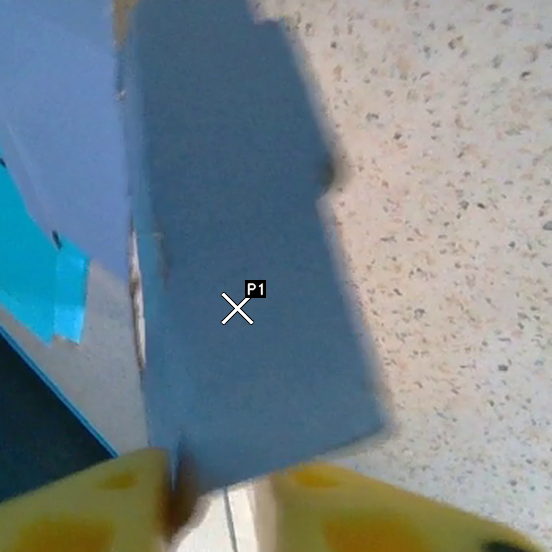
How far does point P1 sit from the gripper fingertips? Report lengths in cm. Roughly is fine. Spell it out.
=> Three centimetres.
